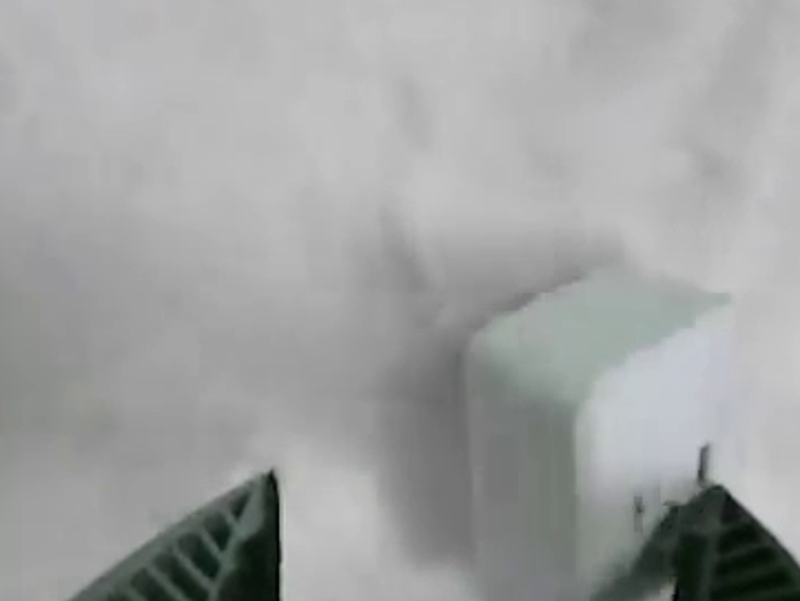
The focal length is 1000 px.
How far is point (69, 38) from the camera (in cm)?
10.4
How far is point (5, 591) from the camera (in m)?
0.14
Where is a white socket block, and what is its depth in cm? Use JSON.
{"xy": [595, 384], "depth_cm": 10.6}
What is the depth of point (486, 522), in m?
0.13
